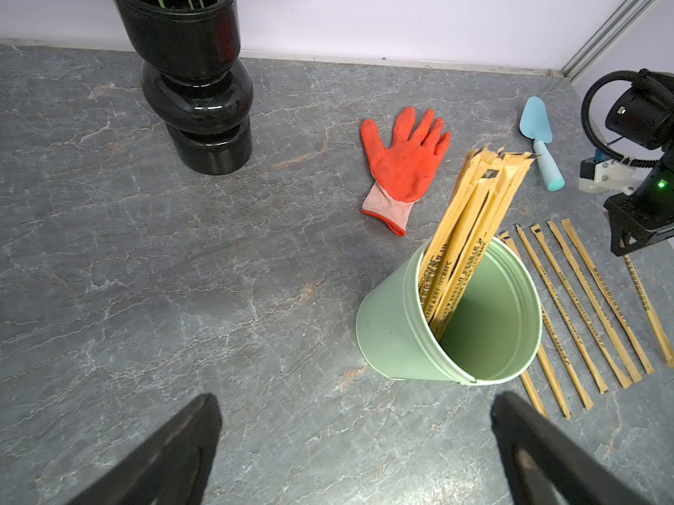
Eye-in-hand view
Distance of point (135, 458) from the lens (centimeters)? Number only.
6.9
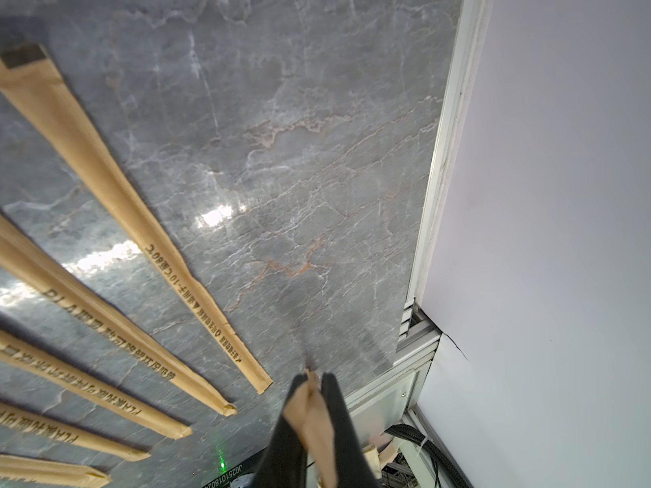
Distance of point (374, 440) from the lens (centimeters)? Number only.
56.7
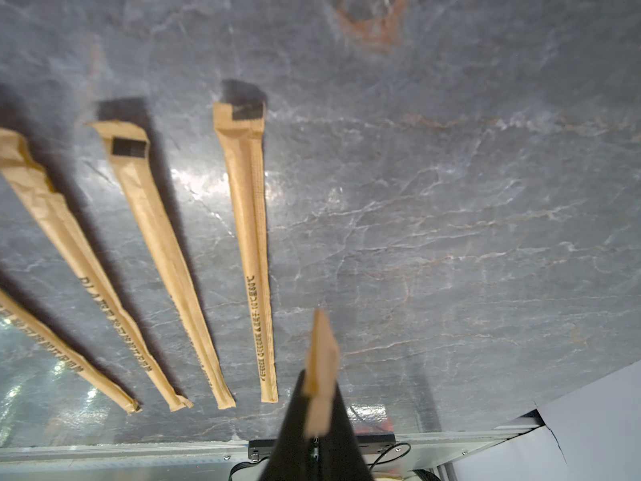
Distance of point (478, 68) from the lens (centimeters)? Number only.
7.6
